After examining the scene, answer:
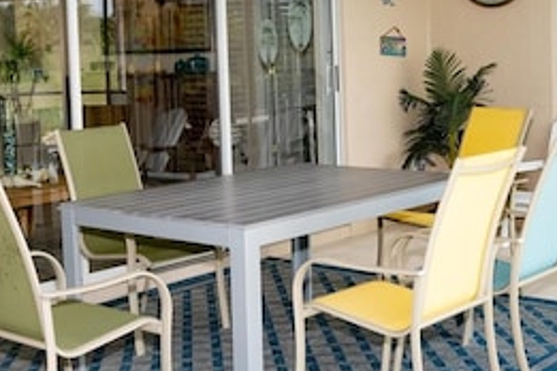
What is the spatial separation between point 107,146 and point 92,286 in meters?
1.38

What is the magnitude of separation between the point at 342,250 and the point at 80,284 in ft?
9.70

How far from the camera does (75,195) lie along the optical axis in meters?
4.24

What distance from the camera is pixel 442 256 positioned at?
3143 millimetres

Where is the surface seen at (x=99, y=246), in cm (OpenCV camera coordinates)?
(-85, 29, 439)

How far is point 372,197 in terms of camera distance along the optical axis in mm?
3831

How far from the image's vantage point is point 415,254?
6059 mm

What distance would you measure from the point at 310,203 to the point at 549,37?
399 cm

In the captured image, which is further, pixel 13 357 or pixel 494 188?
pixel 13 357

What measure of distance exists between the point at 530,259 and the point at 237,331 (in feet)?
3.88

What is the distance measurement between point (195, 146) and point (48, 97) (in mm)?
1177

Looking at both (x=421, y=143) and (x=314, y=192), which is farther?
(x=421, y=143)

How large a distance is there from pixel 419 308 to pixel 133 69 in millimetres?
2876

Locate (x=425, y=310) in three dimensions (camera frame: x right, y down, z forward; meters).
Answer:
(0.47, 0.40, 3.13)

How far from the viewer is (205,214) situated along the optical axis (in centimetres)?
348

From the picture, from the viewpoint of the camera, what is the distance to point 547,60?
23.3ft

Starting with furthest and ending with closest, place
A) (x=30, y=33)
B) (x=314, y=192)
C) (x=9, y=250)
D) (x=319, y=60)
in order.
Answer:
(x=319, y=60), (x=30, y=33), (x=314, y=192), (x=9, y=250)

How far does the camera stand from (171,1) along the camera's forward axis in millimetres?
5673

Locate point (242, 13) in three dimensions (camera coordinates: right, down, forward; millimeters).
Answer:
(-237, -1120, 6051)

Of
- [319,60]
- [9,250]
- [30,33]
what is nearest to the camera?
[9,250]

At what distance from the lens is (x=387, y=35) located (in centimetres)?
712

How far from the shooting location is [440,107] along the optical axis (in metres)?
7.17

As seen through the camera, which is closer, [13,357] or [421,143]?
[13,357]
